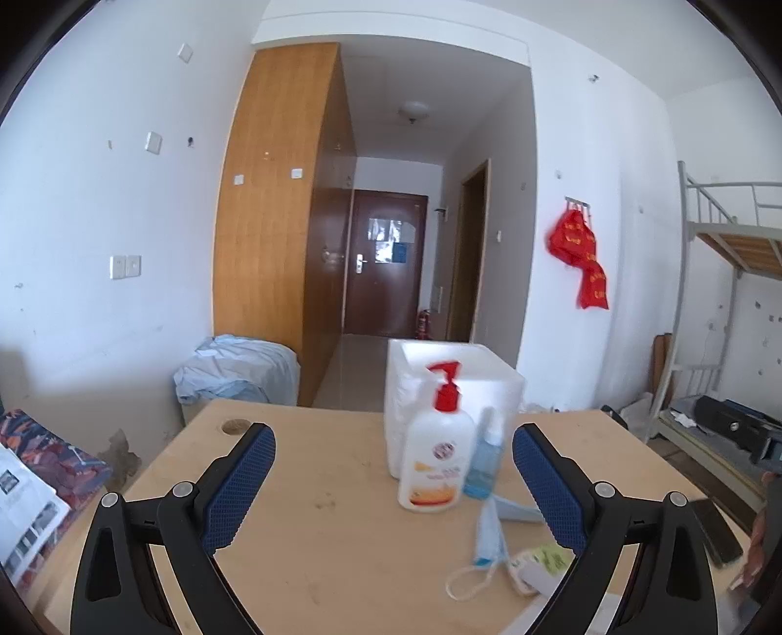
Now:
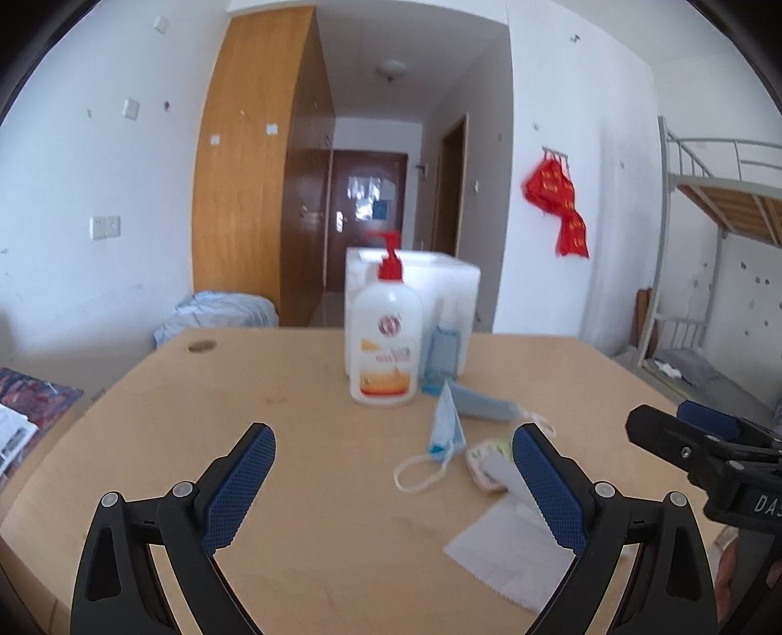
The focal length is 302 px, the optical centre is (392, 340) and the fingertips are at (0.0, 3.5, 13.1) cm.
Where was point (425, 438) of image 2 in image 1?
[471, 549]
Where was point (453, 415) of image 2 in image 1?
[498, 531]
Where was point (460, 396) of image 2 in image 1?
[503, 508]
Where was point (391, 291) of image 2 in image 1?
[447, 420]
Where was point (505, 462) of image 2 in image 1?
[539, 568]
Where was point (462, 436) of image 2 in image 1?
[505, 550]
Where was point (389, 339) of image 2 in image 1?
[442, 462]
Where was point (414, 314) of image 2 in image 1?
[467, 438]
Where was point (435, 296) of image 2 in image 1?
[482, 408]
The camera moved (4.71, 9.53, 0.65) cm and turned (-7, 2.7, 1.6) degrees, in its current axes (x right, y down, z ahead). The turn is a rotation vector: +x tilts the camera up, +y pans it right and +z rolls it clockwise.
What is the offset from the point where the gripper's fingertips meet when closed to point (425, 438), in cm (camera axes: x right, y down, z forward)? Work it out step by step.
Same point in image 1: (471, 549)
Lens distortion: too large to triangulate
Depth: about 30.5 cm
Right of the camera: about 3.5 cm
Down from the camera: about 10.4 cm
Offset = (right, down, depth) - fingertips = (3.5, 10.4, 30.5) - (0.0, 3.5, 13.1) = (3.5, 6.9, 17.4) cm
Is that point where the fingertips would close? no
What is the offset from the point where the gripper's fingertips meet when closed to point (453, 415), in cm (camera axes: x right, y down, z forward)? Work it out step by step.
Same point in image 1: (498, 531)
Lens distortion: too large to triangulate
Depth: about 28.7 cm
Right of the camera: about 6.0 cm
Down from the camera: about 7.5 cm
Offset = (right, down, depth) - fingertips = (6.0, 7.5, 28.7) - (0.0, 3.5, 13.1) = (6.0, 4.0, 15.6) cm
Is that point where the fingertips would close? no
